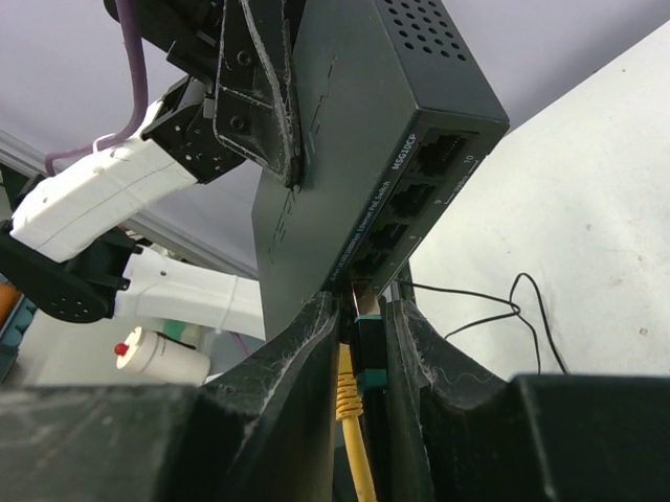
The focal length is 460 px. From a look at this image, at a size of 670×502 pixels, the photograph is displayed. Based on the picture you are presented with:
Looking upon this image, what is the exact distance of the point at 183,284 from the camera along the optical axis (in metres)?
0.500

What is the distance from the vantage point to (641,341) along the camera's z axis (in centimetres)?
38.8

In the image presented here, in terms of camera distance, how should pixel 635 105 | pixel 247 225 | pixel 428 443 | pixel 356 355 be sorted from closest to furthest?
1. pixel 428 443
2. pixel 356 355
3. pixel 635 105
4. pixel 247 225

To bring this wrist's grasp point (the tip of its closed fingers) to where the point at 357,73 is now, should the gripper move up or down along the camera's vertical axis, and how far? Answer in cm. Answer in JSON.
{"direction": "up", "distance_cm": 6.6}

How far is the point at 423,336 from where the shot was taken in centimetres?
10.4

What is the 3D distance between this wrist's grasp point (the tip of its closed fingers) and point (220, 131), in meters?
0.123

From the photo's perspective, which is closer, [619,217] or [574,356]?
[574,356]

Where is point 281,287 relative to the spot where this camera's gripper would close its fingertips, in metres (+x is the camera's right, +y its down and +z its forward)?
(-0.032, -0.003, 0.042)

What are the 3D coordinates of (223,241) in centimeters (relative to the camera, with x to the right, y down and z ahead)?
(-20.2, -1.8, 85.4)

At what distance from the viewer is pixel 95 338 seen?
2.375m

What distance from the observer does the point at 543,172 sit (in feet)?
1.870

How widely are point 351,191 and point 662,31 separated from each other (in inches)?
24.99

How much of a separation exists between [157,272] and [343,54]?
417 millimetres

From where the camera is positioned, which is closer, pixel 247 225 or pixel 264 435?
pixel 264 435

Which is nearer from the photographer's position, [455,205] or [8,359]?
[455,205]

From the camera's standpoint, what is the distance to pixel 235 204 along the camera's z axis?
79.5cm

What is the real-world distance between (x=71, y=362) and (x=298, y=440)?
8.396 feet

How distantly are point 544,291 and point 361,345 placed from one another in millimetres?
423

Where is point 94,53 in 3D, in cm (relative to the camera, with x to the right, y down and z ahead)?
(-30.2, -25.0, 59.7)

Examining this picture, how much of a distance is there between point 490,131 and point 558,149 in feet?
1.790

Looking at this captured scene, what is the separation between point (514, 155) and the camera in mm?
624

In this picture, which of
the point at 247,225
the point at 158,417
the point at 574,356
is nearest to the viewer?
the point at 158,417

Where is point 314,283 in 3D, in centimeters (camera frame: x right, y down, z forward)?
(-0.6, 1.1, 15.1)

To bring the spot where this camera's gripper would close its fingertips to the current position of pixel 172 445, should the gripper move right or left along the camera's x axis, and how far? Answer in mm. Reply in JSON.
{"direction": "left", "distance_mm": 22}

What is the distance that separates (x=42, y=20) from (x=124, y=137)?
343 mm

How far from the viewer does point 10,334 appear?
223.2 cm

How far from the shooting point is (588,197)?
1.644 feet
